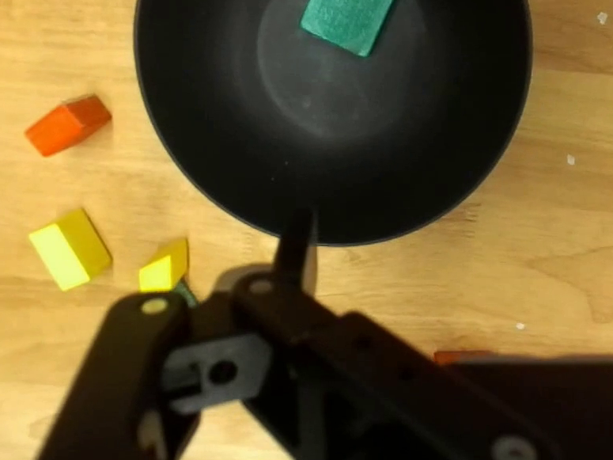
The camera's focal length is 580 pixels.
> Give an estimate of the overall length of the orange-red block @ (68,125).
Approx. 4.1 centimeters.
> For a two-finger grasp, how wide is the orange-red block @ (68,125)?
Approx. 2.1 centimeters.
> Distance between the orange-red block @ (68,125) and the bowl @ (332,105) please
Approx. 13.4 centimeters.
